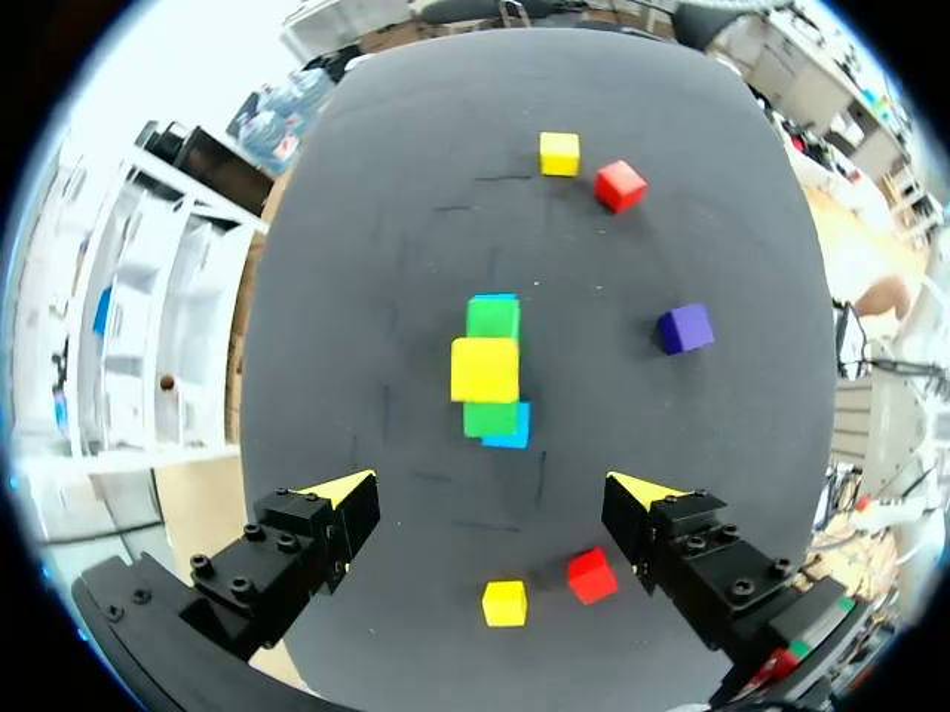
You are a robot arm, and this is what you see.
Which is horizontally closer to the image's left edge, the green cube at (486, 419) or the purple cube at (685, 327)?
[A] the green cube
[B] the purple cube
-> [A] the green cube
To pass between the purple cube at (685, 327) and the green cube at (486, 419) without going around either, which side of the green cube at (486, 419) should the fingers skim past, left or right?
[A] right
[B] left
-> [A] right
